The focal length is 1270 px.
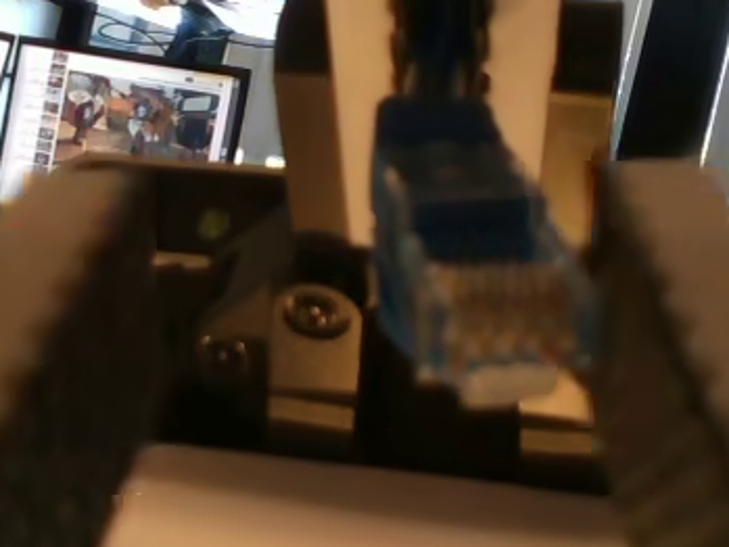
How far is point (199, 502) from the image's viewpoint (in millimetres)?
129

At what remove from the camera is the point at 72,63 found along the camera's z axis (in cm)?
223.5

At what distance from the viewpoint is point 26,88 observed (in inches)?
88.67

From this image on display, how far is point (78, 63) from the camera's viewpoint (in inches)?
87.83

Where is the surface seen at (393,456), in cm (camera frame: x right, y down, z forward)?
(0.3, 1.9, 13.4)

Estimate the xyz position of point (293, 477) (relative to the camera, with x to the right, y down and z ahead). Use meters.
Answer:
(-0.007, 0.020, 0.129)

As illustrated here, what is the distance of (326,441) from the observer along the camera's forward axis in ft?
0.442

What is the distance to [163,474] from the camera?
131 mm

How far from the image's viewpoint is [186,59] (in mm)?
2342

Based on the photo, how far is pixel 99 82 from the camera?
2.214m

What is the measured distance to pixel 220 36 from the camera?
7.557ft
